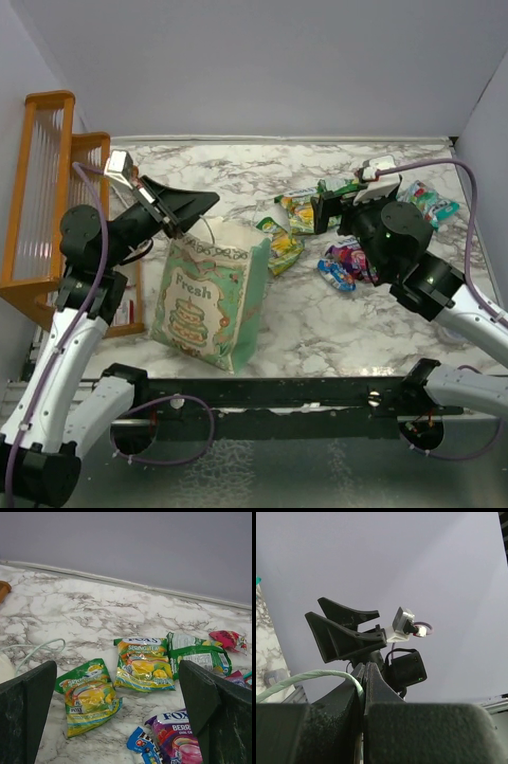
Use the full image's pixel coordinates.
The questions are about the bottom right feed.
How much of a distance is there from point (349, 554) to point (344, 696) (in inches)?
31.89

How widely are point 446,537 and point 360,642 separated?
2.253ft

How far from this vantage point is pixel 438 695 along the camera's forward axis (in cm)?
88.6

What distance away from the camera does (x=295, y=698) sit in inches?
31.91

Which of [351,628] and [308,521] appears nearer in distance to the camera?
[351,628]

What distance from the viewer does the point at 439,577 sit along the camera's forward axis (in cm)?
82.1

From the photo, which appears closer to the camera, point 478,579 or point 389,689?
point 389,689

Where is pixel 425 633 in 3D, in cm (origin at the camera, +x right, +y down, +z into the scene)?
(7.8, -0.8, 37.1)

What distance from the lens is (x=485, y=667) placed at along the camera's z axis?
87.3 cm

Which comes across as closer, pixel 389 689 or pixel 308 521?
pixel 389 689

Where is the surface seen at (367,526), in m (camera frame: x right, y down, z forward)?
(-0.056, -0.430, 0.792)

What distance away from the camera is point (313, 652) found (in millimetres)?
854

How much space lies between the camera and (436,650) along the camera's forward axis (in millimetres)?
860

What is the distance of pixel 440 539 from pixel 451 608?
268mm

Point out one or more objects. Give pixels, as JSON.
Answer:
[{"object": "string handle", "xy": [311, 675]}]

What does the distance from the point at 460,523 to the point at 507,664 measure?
0.598 metres

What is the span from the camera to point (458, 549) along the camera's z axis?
2.649 feet

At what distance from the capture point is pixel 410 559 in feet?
2.658
